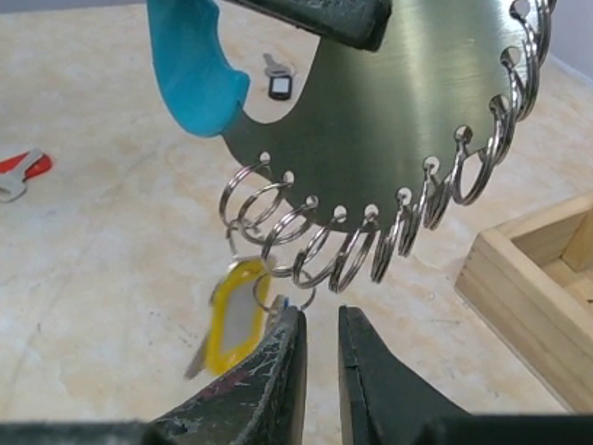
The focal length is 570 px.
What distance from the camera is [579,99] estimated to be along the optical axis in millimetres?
627

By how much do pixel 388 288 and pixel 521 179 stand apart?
197 millimetres

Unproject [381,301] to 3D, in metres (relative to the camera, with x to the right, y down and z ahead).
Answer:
(0.055, 0.051, 0.361)

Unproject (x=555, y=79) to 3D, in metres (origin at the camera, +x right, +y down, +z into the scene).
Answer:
(0.310, -0.171, 0.662)

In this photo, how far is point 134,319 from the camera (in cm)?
32.8

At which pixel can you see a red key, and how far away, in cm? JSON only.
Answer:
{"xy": [13, 172], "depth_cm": 40.6}

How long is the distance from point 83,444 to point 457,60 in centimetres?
11.5

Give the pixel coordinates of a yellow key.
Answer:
[240,310]

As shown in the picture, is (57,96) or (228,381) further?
(57,96)

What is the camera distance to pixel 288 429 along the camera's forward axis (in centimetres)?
9.7

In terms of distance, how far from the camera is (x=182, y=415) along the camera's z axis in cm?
8.1

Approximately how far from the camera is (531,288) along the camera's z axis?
0.315 m

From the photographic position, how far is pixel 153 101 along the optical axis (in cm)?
50.5

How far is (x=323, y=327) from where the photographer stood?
0.339 meters

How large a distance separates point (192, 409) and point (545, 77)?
68.4 centimetres

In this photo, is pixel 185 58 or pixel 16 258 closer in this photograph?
pixel 185 58

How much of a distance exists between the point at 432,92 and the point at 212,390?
82 millimetres

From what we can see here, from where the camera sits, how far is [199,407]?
0.083m

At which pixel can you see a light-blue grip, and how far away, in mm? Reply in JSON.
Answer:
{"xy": [188, 63], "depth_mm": 160}

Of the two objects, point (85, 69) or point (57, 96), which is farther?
point (85, 69)
